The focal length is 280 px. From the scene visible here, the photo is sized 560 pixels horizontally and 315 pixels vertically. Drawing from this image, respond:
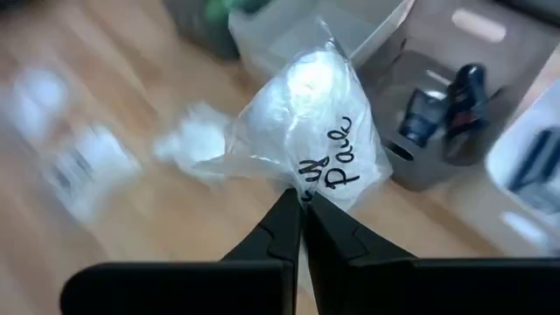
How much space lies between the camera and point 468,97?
0.306 m

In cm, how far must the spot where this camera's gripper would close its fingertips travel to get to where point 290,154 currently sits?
2.2

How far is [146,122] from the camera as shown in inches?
13.29

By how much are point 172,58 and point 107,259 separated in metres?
0.257

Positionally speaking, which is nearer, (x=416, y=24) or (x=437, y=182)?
(x=437, y=182)

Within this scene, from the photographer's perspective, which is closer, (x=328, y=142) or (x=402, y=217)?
(x=328, y=142)

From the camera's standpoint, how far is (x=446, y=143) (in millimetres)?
310

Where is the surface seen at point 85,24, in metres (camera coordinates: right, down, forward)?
(-0.285, -0.194, 0.416)

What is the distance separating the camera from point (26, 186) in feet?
0.996

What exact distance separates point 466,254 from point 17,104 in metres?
0.533

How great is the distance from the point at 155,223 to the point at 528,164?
1.254ft

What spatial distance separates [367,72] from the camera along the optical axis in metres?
0.356

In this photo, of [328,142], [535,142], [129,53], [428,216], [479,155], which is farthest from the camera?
[129,53]

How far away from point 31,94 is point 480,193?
1.765 feet

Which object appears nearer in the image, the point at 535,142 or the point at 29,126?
the point at 535,142

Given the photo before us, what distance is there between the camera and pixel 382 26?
11.39 inches

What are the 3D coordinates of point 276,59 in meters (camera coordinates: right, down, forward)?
(-0.002, -0.096, 0.279)

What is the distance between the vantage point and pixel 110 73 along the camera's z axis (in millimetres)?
372

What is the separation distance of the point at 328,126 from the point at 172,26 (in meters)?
0.377

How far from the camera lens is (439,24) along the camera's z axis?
0.335 metres

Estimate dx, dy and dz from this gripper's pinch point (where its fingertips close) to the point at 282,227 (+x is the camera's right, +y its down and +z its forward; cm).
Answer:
(-1.0, 0.0, -3.4)

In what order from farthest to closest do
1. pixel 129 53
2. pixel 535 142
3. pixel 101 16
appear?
pixel 101 16, pixel 129 53, pixel 535 142

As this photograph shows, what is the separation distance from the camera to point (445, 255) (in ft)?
0.869

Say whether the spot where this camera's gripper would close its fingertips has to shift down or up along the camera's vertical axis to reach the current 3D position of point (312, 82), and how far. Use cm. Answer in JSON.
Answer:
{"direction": "up", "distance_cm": 5.2}

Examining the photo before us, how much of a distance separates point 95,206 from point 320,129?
0.273m

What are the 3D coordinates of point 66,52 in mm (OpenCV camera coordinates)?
(-294, -145, 392)

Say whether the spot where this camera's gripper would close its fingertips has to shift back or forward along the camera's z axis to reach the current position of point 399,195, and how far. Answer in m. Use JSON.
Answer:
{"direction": "forward", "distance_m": 0.182}
